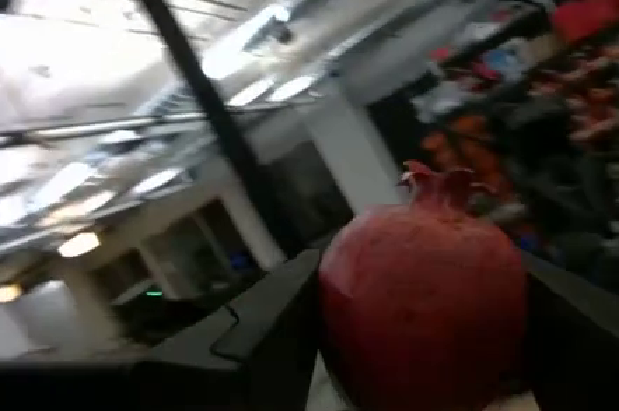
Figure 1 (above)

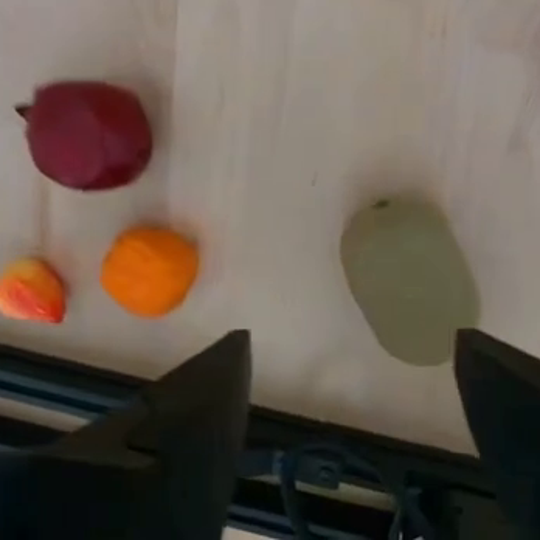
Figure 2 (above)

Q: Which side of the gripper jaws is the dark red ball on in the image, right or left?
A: left
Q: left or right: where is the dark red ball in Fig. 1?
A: right
